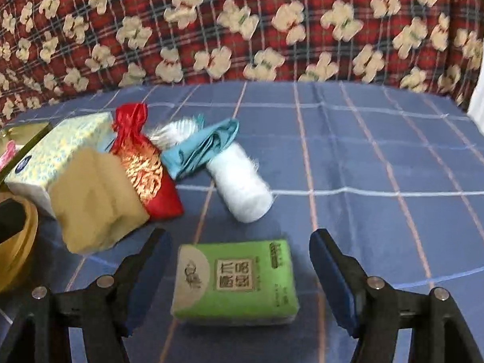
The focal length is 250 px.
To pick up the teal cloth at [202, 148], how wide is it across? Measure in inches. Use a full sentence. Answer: A grasp on the teal cloth at [202, 148] requires a jaw opening of about 1.1 in.
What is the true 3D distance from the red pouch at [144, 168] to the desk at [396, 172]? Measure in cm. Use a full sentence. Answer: Going straight from the red pouch at [144, 168] to the desk at [396, 172] covers 24.0 cm.
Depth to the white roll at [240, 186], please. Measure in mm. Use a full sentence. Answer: Seen from the camera, the white roll at [240, 186] lies at a depth of 182 mm.
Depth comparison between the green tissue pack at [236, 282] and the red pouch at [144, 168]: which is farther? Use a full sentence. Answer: Given the green tissue pack at [236, 282] and the red pouch at [144, 168], the farther one from the lens is the red pouch.
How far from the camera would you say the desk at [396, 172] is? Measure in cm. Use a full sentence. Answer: Relative to the camera, the desk at [396, 172] sits at a depth of 21.6 cm.
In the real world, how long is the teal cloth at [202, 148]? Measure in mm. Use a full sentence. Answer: Along its longest axis, the teal cloth at [202, 148] measures 74 mm.
